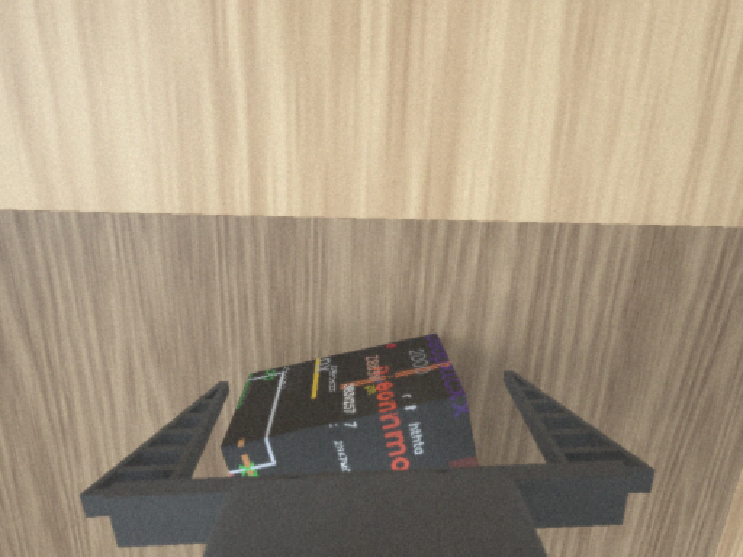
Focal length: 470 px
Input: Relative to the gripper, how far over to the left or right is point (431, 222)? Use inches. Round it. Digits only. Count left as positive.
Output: -1
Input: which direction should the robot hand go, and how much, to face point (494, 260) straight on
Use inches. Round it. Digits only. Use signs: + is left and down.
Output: -2, -1
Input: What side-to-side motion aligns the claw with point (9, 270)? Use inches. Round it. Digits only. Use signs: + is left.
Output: 6
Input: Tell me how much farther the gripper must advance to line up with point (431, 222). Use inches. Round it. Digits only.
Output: 2
